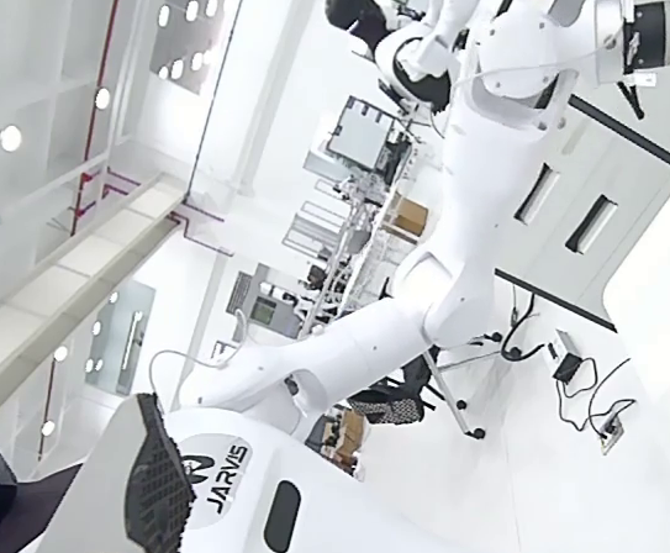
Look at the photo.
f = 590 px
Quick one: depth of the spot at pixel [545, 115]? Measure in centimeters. 57.9 cm.
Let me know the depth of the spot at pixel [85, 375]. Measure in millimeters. 5839 mm.
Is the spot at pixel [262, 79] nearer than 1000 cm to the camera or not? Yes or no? Yes.
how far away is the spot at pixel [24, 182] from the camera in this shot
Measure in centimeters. 503.2 cm.
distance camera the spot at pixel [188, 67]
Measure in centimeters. 571.8 cm.
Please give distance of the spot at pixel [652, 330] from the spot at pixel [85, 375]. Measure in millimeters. 5824 mm.
